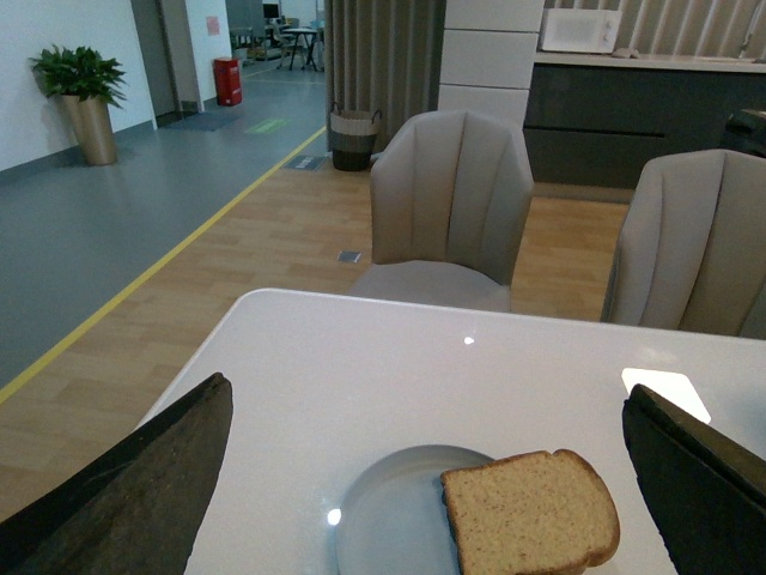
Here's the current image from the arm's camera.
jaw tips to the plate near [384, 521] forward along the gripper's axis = 204mm
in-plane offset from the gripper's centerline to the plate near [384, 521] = left 6mm, down 341mm
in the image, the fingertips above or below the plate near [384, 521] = above
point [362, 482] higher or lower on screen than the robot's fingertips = lower
